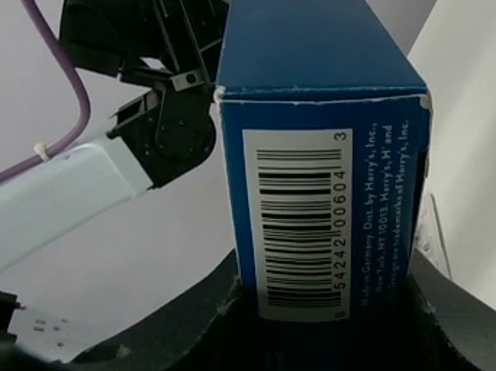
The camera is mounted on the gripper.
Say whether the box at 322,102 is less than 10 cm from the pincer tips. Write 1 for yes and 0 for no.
1

